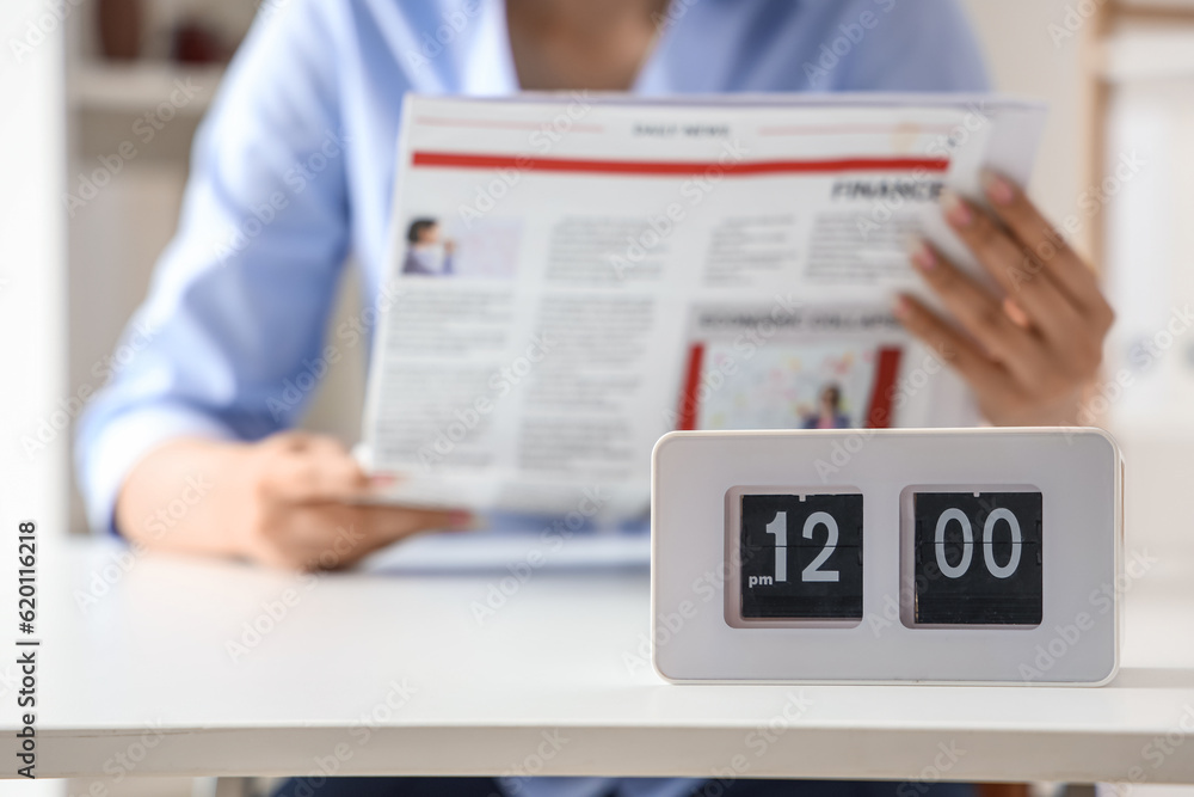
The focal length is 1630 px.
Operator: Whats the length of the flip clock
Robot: around 17.1 cm
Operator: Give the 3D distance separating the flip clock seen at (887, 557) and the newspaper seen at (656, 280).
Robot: around 24.5 cm
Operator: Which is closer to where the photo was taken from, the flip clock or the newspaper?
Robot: the flip clock
